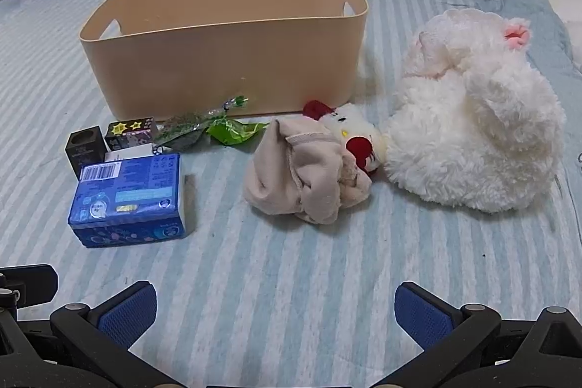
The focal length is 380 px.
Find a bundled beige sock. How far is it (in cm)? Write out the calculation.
Location: (301, 171)
Opposite edges: (292, 213), (330, 133)
Size in pixels = sqrt((330 - 292)^2 + (213 - 133)^2) = 89 px
Real size: about 6.6 cm
Depth = focal length * real size / size in pixels = 380 * 6.6 / 89 = 28.2 cm
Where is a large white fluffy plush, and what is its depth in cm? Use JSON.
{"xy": [476, 126], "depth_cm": 26.0}
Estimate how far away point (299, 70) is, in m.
0.343
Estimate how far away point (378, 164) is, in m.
0.313
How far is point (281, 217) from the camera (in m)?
0.303
